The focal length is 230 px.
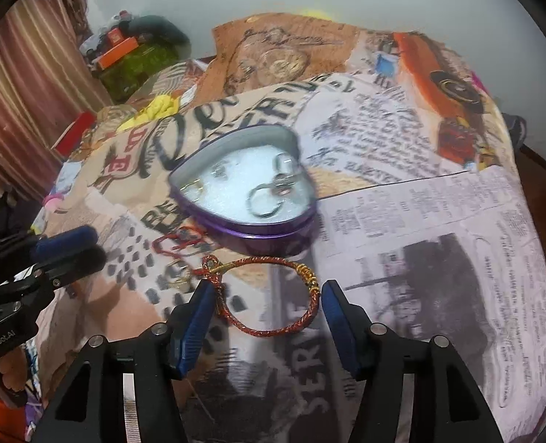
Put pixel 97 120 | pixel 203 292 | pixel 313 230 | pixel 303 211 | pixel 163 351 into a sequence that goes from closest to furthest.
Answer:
pixel 163 351 < pixel 203 292 < pixel 303 211 < pixel 313 230 < pixel 97 120

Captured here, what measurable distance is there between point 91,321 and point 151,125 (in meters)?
0.26

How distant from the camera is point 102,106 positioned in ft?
3.96

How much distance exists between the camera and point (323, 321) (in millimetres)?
112

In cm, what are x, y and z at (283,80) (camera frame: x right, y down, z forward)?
(2.6, -30.2, 41.6)

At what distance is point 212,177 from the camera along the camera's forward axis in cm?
15.9

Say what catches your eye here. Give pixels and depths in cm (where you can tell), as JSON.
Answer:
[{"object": "heart-shaped tin", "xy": [244, 192], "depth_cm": 14.8}, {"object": "red bracelet", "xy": [269, 296]}]

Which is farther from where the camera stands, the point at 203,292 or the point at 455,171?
the point at 455,171

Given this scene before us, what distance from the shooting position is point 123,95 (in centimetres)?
120.0

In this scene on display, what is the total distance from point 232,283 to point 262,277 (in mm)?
18

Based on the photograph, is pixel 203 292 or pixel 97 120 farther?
pixel 97 120

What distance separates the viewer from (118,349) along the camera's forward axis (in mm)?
59

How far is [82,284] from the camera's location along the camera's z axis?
127 millimetres

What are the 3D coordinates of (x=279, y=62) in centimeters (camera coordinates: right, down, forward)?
(1.7, -36.9, 42.8)

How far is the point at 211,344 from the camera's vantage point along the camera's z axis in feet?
0.34

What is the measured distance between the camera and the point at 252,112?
8.73 inches

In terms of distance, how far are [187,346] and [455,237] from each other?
0.572 ft

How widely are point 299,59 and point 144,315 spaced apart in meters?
0.54
